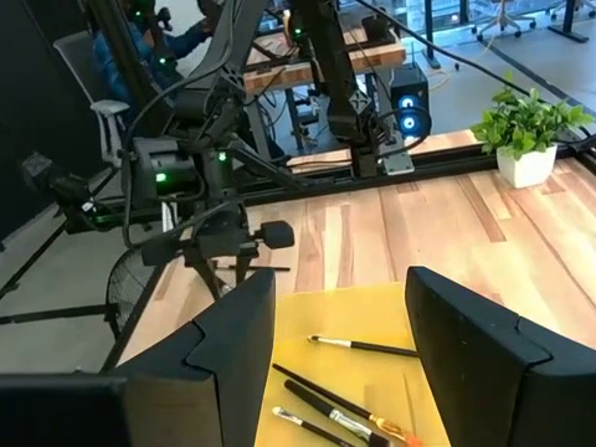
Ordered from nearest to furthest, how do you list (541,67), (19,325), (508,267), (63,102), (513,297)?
(513,297)
(508,267)
(19,325)
(63,102)
(541,67)

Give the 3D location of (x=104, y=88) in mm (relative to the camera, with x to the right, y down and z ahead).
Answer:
(-1075, -753, 2271)

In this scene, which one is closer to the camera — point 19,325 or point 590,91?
point 19,325

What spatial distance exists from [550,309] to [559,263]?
0.08m

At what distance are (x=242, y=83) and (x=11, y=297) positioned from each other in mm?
2409

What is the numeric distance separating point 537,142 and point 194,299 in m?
0.56

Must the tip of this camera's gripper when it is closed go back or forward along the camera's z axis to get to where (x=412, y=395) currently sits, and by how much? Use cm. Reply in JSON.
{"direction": "forward", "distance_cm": 30.0}

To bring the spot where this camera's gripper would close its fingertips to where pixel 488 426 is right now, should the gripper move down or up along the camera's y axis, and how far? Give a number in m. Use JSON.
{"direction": "down", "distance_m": 0.019}

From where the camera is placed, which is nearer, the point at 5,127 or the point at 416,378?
the point at 416,378

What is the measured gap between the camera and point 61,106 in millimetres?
2999

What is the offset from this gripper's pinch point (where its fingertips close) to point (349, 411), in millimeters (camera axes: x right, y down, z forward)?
(39, 174, 301)

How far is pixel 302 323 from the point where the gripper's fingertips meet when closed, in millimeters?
398

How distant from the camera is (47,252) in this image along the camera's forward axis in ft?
8.62

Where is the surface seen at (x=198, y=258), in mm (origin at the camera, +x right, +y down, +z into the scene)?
(-122, 43, 501)

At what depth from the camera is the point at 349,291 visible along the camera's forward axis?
461 mm

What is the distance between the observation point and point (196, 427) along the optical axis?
0.05m

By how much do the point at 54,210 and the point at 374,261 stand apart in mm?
3238

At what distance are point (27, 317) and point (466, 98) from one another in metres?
3.28

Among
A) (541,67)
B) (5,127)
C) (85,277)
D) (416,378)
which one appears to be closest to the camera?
(416,378)

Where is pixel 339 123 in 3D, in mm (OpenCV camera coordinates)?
(72, -171, 688)

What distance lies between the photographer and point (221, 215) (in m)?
0.47

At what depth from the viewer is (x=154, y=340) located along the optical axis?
0.55 metres

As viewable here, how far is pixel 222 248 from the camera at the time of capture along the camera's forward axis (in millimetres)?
457

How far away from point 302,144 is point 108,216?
2.11 meters

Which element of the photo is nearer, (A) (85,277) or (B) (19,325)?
(B) (19,325)

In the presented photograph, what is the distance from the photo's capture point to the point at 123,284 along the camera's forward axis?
4.405ft

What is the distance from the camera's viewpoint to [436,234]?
1.997ft
